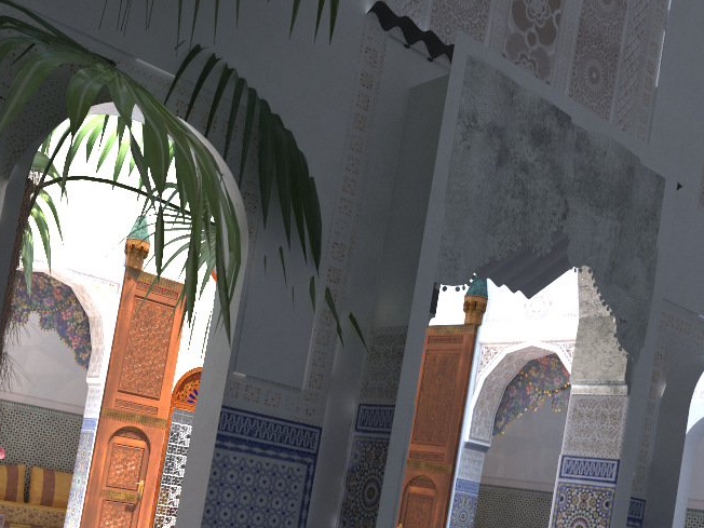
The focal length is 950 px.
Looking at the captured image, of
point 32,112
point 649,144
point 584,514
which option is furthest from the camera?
point 649,144

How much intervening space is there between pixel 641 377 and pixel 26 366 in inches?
284

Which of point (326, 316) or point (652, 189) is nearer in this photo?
point (326, 316)

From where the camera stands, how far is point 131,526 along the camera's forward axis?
7.37m

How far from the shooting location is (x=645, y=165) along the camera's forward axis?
12.3 ft

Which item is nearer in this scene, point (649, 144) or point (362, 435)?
point (362, 435)

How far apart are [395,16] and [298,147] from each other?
59cm

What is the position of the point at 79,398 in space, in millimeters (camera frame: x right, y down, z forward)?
(-2823, 1377, 9667)

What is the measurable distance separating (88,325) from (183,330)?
2.52ft

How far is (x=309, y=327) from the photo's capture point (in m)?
3.04

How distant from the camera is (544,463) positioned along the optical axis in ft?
31.4

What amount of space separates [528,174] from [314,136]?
743 millimetres

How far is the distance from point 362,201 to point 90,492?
4.87m

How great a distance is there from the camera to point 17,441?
9216 millimetres

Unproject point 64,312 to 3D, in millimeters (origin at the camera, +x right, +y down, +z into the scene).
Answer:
(-2302, 385, 7599)

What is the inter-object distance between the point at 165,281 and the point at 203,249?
4.29 metres

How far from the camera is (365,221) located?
324 centimetres

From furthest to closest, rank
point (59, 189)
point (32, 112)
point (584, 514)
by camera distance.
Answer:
1. point (59, 189)
2. point (584, 514)
3. point (32, 112)

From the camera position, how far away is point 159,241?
2.09 m

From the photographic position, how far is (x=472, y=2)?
3.63 meters

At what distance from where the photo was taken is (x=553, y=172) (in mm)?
3396

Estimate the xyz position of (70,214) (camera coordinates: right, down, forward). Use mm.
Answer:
(-2160, -370, 7438)

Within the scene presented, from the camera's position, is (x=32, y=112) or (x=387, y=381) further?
(x=387, y=381)
